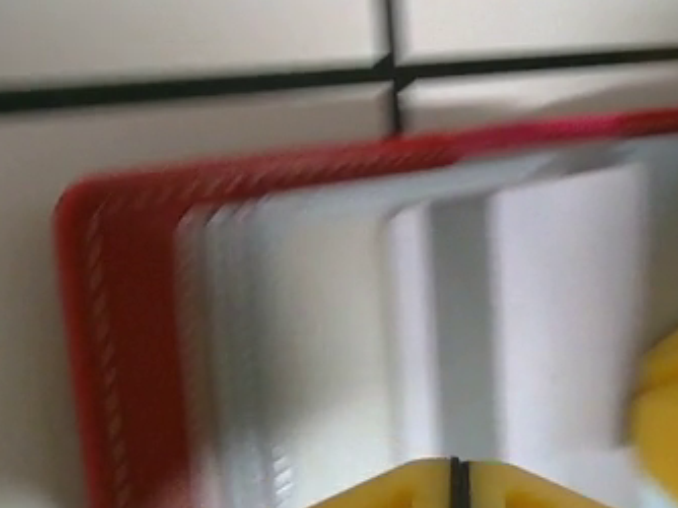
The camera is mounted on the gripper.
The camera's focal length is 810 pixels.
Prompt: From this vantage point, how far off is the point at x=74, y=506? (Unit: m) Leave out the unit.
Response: 0.110

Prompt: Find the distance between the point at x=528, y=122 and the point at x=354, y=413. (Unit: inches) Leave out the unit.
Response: 2.3

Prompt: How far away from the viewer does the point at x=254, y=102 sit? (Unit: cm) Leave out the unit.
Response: 11.4

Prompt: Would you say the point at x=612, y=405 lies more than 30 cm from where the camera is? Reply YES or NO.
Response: NO.

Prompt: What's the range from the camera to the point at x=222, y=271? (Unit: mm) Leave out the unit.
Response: 107

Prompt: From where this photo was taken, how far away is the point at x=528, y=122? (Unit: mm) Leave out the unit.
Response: 138

